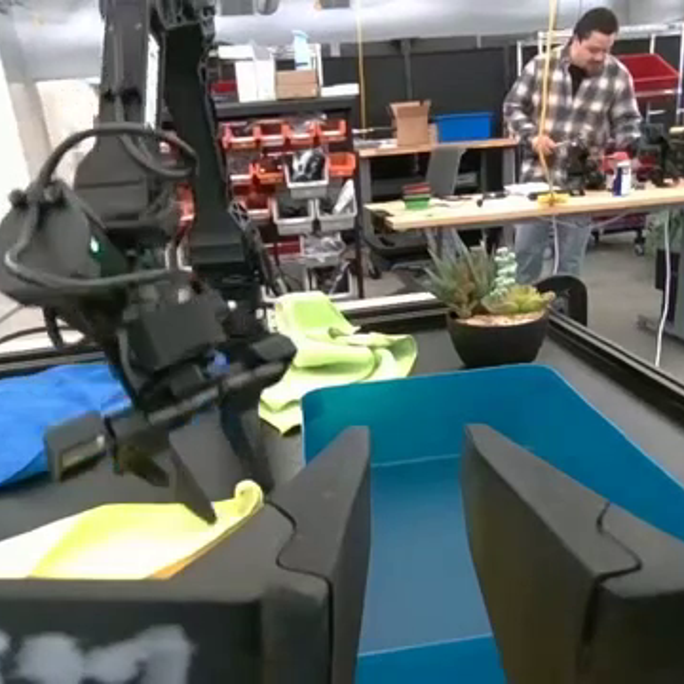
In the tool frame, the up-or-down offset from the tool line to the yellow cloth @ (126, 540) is 7.8 inches down.
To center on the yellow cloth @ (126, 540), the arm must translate left.
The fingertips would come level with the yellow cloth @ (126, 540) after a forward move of 9.0 inches.
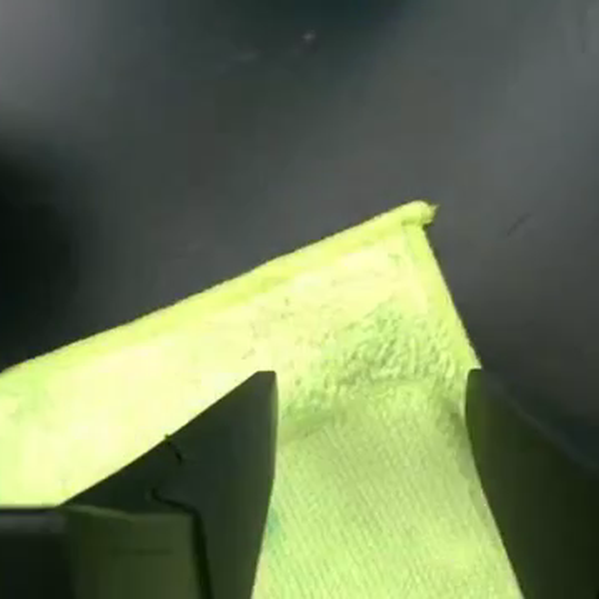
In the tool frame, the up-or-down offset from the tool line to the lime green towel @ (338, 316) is 0.4 inches up.
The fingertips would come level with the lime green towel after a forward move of 0.9 inches.
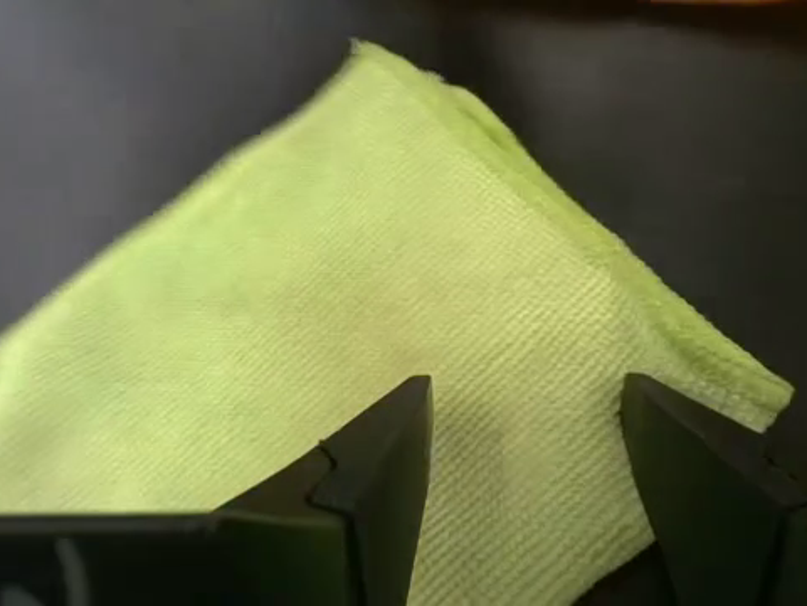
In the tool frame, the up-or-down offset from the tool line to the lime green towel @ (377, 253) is 0.8 inches up.
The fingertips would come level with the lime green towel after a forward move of 1.8 inches.
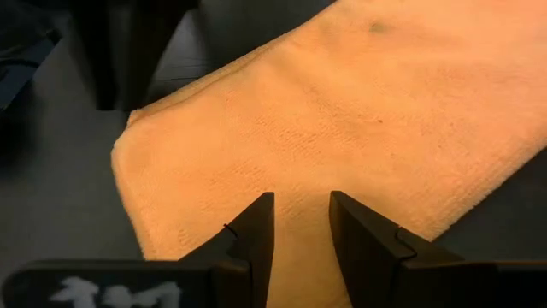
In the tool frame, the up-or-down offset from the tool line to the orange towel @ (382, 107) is 1.2 inches up.
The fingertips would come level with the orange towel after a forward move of 1.6 inches.
